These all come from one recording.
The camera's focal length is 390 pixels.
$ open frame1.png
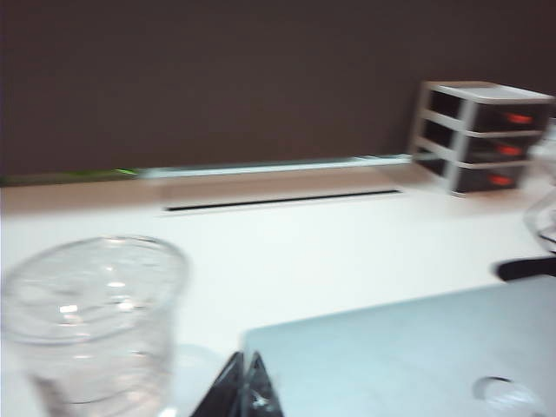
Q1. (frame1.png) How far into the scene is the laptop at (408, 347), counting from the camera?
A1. 30.7 centimetres

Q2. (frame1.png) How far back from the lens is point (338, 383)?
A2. 27.4 centimetres

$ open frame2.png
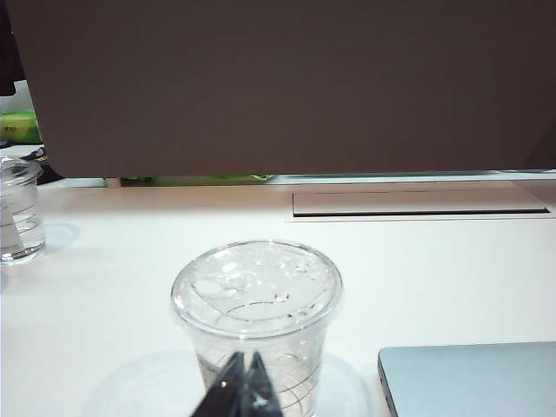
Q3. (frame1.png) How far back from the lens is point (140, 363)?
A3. 19.4 centimetres

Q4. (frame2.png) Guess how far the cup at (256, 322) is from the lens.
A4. 18.8 centimetres

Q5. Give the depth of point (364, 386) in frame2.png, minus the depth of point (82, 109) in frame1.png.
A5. -28.7 centimetres

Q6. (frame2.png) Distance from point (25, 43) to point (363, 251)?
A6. 58.4 centimetres

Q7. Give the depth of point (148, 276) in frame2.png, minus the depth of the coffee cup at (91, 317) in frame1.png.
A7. 26.3 centimetres

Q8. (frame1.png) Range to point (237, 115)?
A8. 65.0 centimetres

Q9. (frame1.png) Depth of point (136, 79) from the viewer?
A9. 58.7 centimetres

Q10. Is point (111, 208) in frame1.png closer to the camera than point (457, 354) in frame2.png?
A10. No

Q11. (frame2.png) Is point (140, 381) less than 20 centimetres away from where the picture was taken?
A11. No

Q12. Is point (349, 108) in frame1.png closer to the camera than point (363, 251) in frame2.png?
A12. No

